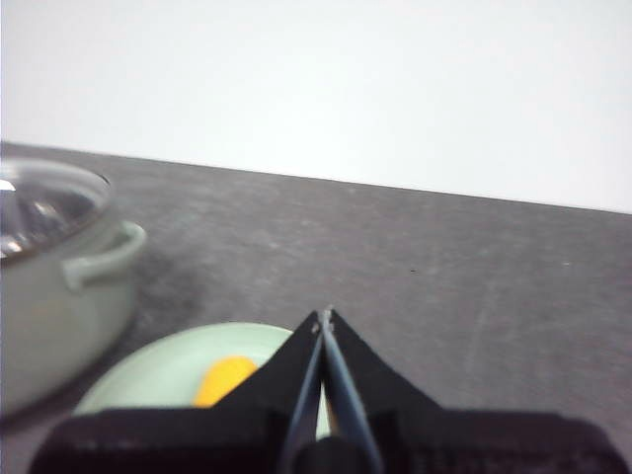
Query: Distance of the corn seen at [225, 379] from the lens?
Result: about 0.330 m
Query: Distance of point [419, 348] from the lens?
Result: about 0.425 m
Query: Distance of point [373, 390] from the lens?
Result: about 0.085 m
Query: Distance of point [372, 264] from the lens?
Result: about 0.564 m
